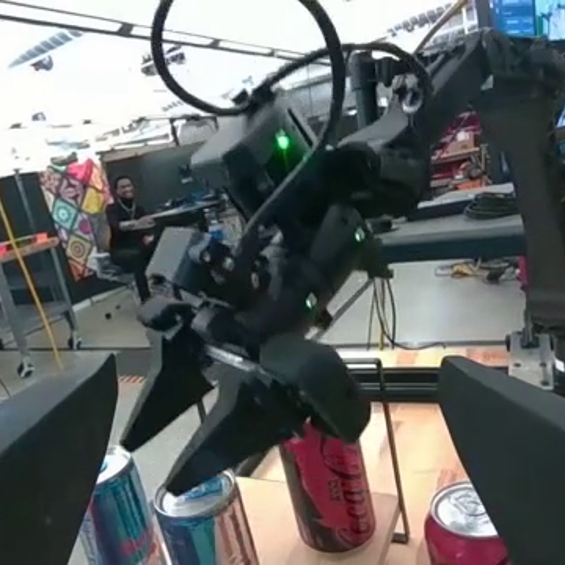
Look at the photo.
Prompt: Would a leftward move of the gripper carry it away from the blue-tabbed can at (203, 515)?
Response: no

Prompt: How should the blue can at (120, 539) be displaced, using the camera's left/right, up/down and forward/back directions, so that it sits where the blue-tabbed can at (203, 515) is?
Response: 2.4 inches to the right, 1.8 inches up, 2.5 inches back

